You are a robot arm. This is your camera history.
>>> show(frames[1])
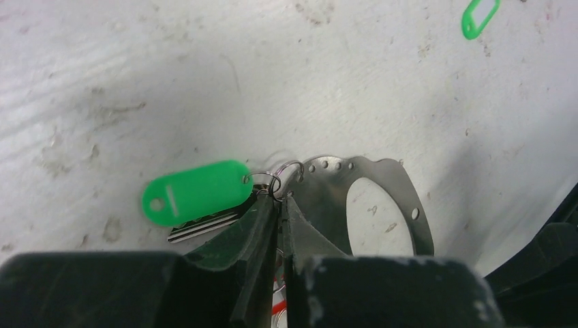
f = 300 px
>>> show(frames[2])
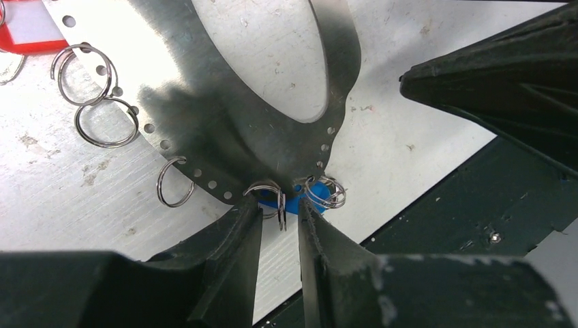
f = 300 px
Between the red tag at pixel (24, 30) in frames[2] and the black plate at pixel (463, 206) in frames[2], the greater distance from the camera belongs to the black plate.
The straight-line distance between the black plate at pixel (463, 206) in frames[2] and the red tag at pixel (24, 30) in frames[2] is 271 millimeters.
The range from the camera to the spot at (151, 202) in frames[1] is 124 millimeters.
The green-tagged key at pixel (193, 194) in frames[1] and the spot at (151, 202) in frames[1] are 17 millimeters apart.
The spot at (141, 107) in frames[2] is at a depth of 131 millimeters.
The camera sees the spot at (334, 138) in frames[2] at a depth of 168 millimeters.
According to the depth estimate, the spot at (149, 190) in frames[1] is 123 millimeters from the camera.
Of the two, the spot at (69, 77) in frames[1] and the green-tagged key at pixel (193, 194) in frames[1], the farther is the green-tagged key at pixel (193, 194) in frames[1].
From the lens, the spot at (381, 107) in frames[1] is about 182 millimeters away.
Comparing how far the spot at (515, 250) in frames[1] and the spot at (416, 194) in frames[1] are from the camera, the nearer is the spot at (416, 194) in frames[1].
